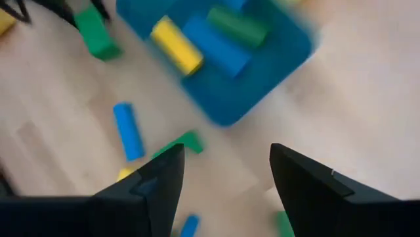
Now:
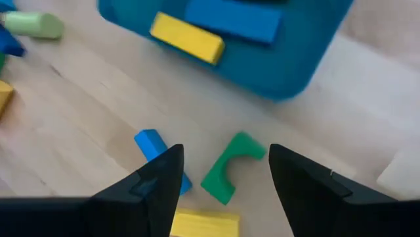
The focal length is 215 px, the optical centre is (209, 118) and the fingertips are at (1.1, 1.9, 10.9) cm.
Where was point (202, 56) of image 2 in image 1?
[184, 66]
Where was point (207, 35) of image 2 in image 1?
[193, 52]
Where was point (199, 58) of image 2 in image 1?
[181, 66]
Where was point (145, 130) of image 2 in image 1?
[124, 104]
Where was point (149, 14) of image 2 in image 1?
[156, 15]
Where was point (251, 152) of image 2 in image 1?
[193, 147]
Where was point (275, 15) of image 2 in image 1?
[244, 57]
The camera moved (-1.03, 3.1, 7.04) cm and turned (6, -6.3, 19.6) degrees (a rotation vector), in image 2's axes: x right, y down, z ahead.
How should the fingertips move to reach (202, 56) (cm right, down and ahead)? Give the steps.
In image 1: (184, 66)
Lens distortion: small
With the camera's turn undone = (184, 66) rotated by (-6, 6.3, -19.6) degrees = (196, 96)
Disparity in y = 96 - 56 = 40 px
Pixels from centre = 96 - 118 = -22 px
Depth = (focal length · move down - pixels from centre · move ahead) / disparity = (215 · 3.1 - (-22) · 7.04) / 40 = (666.5 - (-154.88)) / 40 = 821.38 / 40 = 20.5 cm
Right of the camera = (x - centre x) · depth / focal length = (202 - 209) · 20.5 / 215 = -0.7 cm
Down from the camera = (y - centre y) · depth / focal length = (56 - 118) · 20.5 / 215 = -5.9 cm
From the fingertips = (right, down, depth) - fingertips = (-0.7, -5.9, 20.5) - (1.1, 1.9, 10.9) = (-1.8, -7.8, 9.6) cm
Between the fingers? no
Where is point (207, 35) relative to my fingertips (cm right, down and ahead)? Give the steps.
In image 1: (193, 52)
Lens distortion: small
With the camera's turn undone = (193, 52) rotated by (-6, 6.3, -19.6) degrees = (200, 81)
Disparity in y = 81 - 35 = 46 px
Pixels from centre = 81 - 118 = -37 px
Depth = (focal length · move down - pixels from centre · move ahead) / disparity = (215 · 3.1 - (-37) · 7.04) / 46 = (666.5 - (-260.48)) / 46 = 926.98 / 46 = 20.2 cm
Right of the camera = (x - centre x) · depth / focal length = (207 - 209) · 20.2 / 215 = -0.2 cm
Down from the camera = (y - centre y) · depth / focal length = (35 - 118) · 20.2 / 215 = -7.8 cm
From the fingertips = (right, down, depth) - fingertips = (-0.2, -7.8, 20.2) - (1.1, 1.9, 10.9) = (-1.3, -9.7, 9.3) cm
Between the fingers? no
